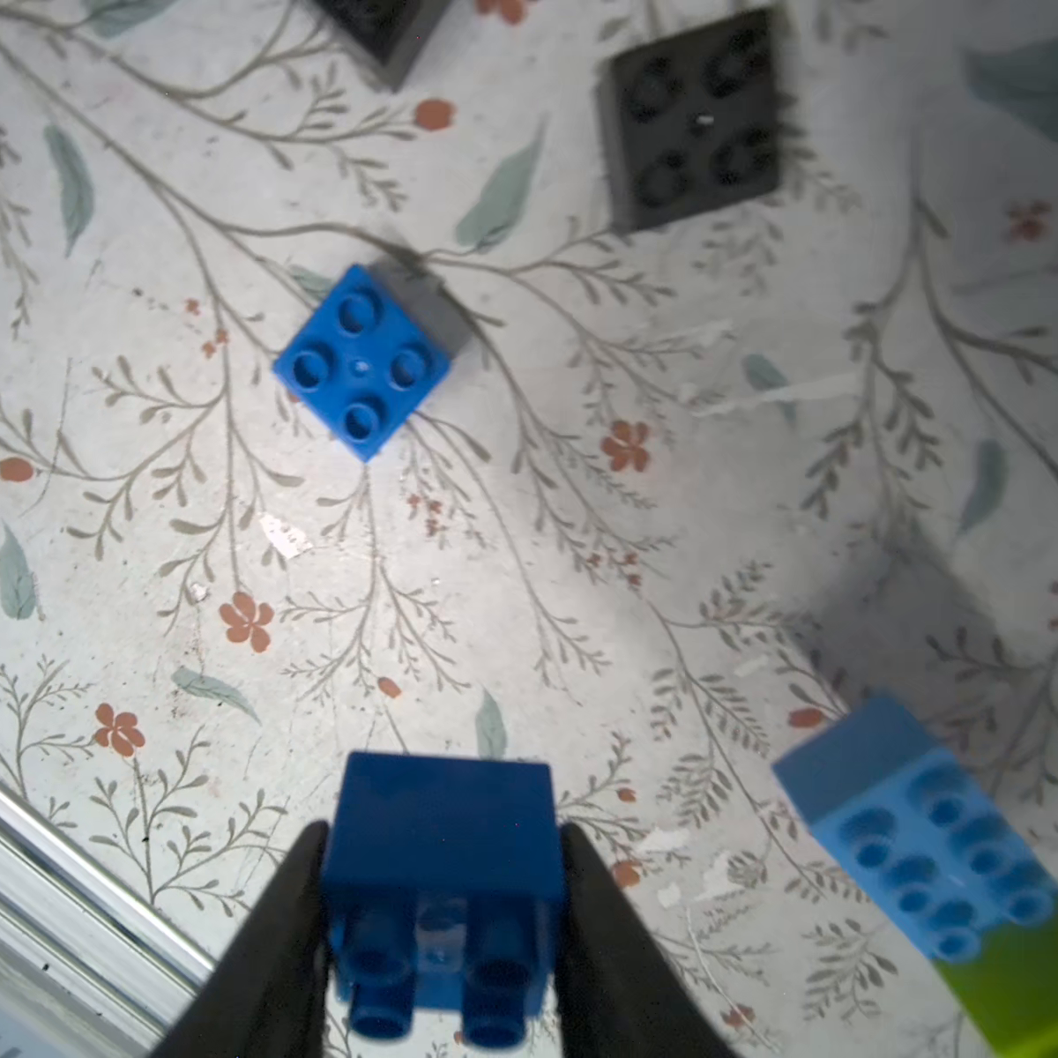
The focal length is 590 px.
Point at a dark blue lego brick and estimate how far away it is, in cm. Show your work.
Location: (359, 365)
Opposite edges: (311, 316), (412, 409)
Size in pixels = sqrt((412 - 311)^2 + (409 - 316)^2) = 137 px
Real size: about 3.0 cm
Depth = focal length * real size / size in pixels = 590 * 3.0 / 137 = 12.9 cm
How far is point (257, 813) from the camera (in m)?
0.209
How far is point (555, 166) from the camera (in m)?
0.141
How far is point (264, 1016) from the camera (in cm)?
6.2
